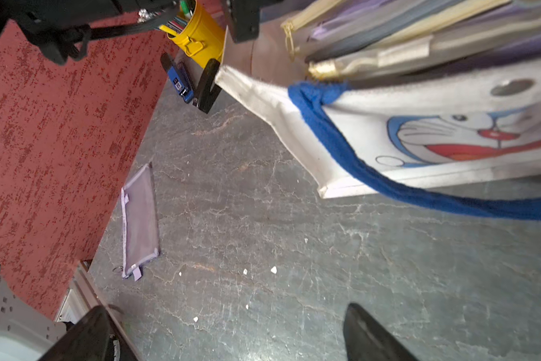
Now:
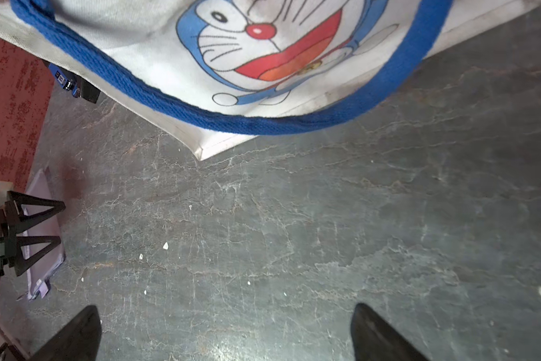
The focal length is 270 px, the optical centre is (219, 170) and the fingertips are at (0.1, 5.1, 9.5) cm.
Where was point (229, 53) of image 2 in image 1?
[432, 134]
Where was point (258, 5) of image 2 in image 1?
[520, 122]
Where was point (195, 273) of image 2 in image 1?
[306, 306]
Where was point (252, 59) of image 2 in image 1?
[455, 144]
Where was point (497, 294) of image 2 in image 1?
out of view
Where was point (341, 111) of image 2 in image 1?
out of view
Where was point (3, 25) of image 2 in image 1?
[235, 85]
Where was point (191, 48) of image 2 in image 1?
[391, 123]
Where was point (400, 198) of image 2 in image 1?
out of view
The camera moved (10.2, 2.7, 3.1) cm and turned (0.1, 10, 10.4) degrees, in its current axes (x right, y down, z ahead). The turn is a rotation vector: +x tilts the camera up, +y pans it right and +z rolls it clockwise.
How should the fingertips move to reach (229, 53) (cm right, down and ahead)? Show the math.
In image 1: (432, 134)
Lens distortion: small
With the camera's turn undone = (432, 134) rotated by (-0.1, -10, -10.4) degrees = (356, 108)
Disparity in x = 356 - 229 = 127 px
Pixels from centre = 356 - 219 = 137 px
Depth = (focal length * move right - pixels from centre * move ahead) / disparity = (270 * 10.2 - 137 * 3.1) / 127 = (2754 - 424.7) / 127 = 2329.3 / 127 = 18.3 cm
Right of the camera: about 0.7 cm
Down from the camera: about -7.4 cm
Offset = (right, down, depth) - fingertips = (0.7, -7.4, 18.3) - (0.1, 5.1, 9.5) = (0.6, -12.5, 8.8) cm
Between the fingers? no
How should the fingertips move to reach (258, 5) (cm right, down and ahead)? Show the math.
In image 1: (520, 122)
Lens distortion: small
With the camera's turn undone = (520, 122) rotated by (-0.1, -10, -10.4) degrees = (420, 88)
Disparity in x = 420 - 258 = 162 px
Pixels from centre = 420 - 219 = 201 px
Depth = (focal length * move right - pixels from centre * move ahead) / disparity = (270 * 10.2 - 201 * 3.1) / 162 = (2754 - 623.1) / 162 = 2130.9 / 162 = 13.2 cm
Right of the camera: about 1.9 cm
Down from the camera: about -7.6 cm
Offset = (right, down, depth) - fingertips = (1.9, -7.6, 13.2) - (0.1, 5.1, 9.5) = (1.8, -12.7, 3.7) cm
Between the fingers? no
